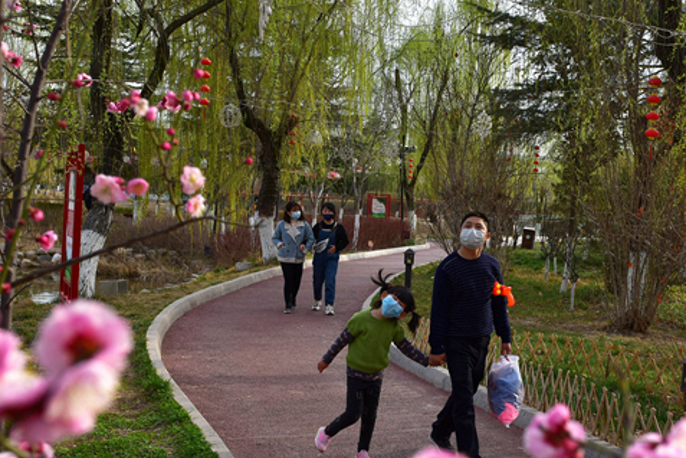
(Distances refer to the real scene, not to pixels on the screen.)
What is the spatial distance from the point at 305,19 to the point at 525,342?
11109 millimetres

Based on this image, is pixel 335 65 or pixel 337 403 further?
pixel 335 65

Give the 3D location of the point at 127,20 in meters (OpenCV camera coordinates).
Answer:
(-4.20, -4.05, 15.52)

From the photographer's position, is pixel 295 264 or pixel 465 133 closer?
pixel 295 264

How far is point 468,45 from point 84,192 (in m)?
17.1

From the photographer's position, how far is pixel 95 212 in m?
14.1

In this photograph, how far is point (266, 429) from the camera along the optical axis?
680 cm

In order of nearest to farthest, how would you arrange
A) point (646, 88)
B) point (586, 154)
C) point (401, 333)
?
point (401, 333), point (646, 88), point (586, 154)

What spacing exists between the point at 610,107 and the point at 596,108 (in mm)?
227

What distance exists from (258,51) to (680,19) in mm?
11795

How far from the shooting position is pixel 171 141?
296cm

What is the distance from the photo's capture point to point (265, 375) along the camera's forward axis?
8834 millimetres

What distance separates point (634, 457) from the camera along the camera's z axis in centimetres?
134

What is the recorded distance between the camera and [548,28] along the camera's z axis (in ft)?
65.6

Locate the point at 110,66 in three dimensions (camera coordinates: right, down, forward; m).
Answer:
(-3.75, -2.60, 12.81)

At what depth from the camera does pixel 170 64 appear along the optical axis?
18.6 metres

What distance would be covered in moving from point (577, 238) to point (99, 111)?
37.9ft

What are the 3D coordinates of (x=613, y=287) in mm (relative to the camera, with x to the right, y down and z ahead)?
(4575, 989, 13094)

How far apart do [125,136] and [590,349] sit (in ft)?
25.7

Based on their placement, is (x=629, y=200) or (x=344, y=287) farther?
(x=344, y=287)

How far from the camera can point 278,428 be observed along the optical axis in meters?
6.85

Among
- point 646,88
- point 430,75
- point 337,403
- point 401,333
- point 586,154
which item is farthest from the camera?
point 430,75

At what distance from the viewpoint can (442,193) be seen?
19402 mm
